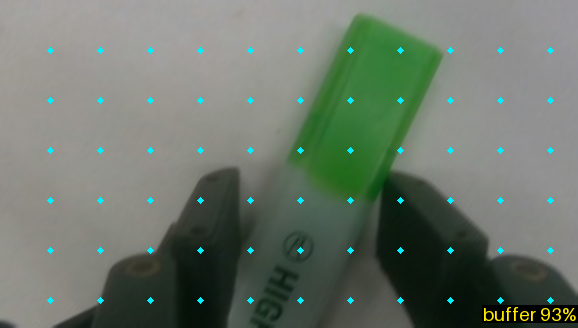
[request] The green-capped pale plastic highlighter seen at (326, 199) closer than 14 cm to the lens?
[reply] yes
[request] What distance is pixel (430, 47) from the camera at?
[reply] around 9.8 cm
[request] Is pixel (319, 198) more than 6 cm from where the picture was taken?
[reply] yes
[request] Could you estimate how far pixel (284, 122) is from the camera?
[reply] around 10.9 cm
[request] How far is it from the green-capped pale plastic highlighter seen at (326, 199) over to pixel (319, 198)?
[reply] around 0.2 cm
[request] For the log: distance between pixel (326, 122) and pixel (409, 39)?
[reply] around 2.8 cm
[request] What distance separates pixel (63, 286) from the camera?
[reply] around 11.1 cm
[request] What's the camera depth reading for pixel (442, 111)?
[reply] around 10.9 cm
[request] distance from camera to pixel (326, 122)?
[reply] around 9.6 cm
